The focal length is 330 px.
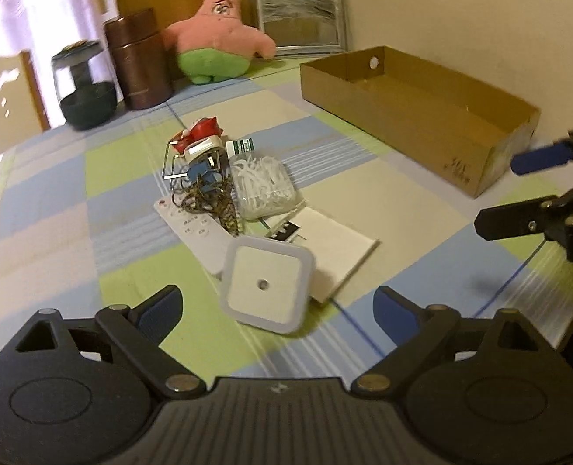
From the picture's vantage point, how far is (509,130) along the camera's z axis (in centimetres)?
41.5

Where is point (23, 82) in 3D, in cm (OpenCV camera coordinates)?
(-94.2, -51.8, 79.1)

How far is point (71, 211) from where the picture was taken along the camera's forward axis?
0.357 metres

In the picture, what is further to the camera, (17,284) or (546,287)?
(17,284)

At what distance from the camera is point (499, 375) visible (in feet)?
0.186

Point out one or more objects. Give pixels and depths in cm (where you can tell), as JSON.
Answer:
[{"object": "flat white panel", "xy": [331, 243], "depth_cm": 29.9}, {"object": "white remote", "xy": [194, 232], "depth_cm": 30.0}, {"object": "square white night light", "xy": [267, 285], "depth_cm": 22.8}, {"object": "checked tablecloth", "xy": [47, 239], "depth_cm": 32.2}, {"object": "cardboard box", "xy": [419, 116]}]

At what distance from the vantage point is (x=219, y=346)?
0.770 ft

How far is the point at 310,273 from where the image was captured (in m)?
0.223

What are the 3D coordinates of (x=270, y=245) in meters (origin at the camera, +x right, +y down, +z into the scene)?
(-0.011, 0.009, 0.230)

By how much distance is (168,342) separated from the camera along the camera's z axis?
0.237 meters

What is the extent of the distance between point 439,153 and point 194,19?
20.90 inches

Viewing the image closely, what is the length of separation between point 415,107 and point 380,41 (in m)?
0.263

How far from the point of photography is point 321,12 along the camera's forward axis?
0.629 m

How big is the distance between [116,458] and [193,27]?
676mm

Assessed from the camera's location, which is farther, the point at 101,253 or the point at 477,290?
the point at 101,253

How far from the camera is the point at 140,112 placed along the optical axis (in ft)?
1.808

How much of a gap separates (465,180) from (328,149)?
0.586 feet
